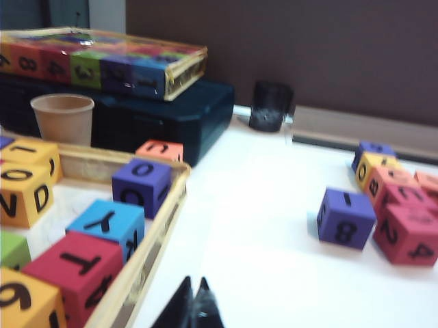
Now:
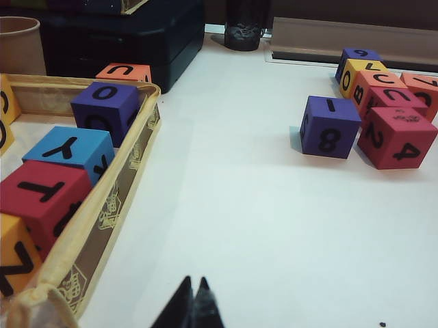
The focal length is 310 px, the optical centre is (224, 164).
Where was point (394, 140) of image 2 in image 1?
[408, 239]
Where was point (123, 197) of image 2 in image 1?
[147, 272]
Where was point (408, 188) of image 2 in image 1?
[423, 289]
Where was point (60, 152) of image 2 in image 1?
[99, 226]
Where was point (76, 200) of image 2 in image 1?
[109, 274]
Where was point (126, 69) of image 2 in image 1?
[162, 148]
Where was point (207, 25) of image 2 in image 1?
[235, 107]
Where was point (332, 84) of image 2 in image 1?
[348, 172]
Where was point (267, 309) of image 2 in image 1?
out of view
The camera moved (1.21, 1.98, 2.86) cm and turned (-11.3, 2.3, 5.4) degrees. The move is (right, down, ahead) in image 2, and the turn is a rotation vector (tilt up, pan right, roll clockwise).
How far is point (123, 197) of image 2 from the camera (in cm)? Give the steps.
In image 1: (147, 272)
Lens distortion: small
Corrected for the turn = (147, 272) rotated by (11.3, -2.3, -5.4) degrees = (145, 215)
Shift in x = 145 − 123 = 22 px
Pixels from centre = 145 − 224 = -79 px
Depth = (focal length × move right − pixels from centre × move ahead) / shift = (310 × 1.21 − (-79) × 2.86) / 22 = (375.1 − (-225.94)) / 22 = 601.04 / 22 = 27.3 cm
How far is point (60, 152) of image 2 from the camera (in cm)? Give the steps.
In image 1: (99, 226)
Lens distortion: small
Corrected for the turn = (99, 226) rotated by (11.3, -2.3, -5.4) degrees = (91, 177)
Shift in x = 91 − 60 = 31 px
Pixels from centre = 91 − 224 = -133 px
Depth = (focal length × move right − pixels from centre × move ahead) / shift = (310 × 1.21 − (-133) × 2.86) / 31 = (375.1 − (-380.38)) / 31 = 755.48 / 31 = 24.4 cm
